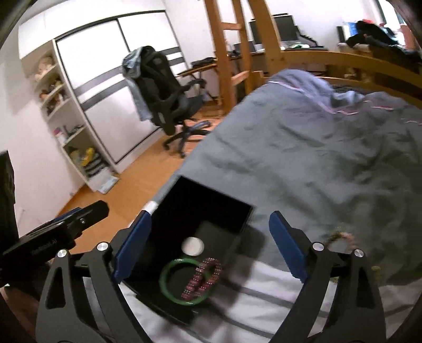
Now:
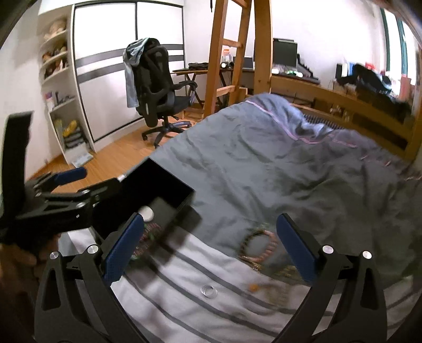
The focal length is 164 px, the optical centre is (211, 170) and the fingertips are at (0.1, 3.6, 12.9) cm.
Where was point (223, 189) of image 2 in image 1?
[282, 192]
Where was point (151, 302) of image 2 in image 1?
out of view
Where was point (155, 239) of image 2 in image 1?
[214, 278]
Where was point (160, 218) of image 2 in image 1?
[214, 249]
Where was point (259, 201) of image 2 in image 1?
[327, 198]
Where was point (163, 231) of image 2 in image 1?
[223, 266]
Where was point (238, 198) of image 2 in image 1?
[303, 199]
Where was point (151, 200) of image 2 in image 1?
[196, 228]
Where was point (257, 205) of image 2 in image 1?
[326, 203]
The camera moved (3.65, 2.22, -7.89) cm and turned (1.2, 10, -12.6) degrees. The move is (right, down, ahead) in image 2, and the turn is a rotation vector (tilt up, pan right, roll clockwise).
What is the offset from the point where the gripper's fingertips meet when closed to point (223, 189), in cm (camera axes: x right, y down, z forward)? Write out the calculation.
In image 1: (282, 192)
Lens distortion: too large to triangulate
Estimated depth ≈ 34.4 cm
Right of the camera = (x - centre x) × depth / focal length = (223 - 211) × 34.4 / 164 = 2.5 cm
Down from the camera = (y - centre y) × depth / focal length = (189 - 170) × 34.4 / 164 = 4.0 cm
From the fingertips = (right, down, depth) - fingertips = (2.5, 4.0, 34.4) - (0.1, 3.6, 12.9) = (2.4, 0.4, 21.5) cm
Is that point where the fingertips would close? no
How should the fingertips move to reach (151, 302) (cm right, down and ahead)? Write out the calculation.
In image 1: out of view, so can't triangulate
Estimated depth ≈ 17.8 cm
Right of the camera ≈ -9.2 cm
Down from the camera ≈ 20.4 cm
From the fingertips = (right, down, depth) - fingertips = (-9.2, 20.4, 17.8) - (0.1, 3.6, 12.9) = (-9.3, 16.8, 4.9) cm
Is that point where the fingertips would close? no
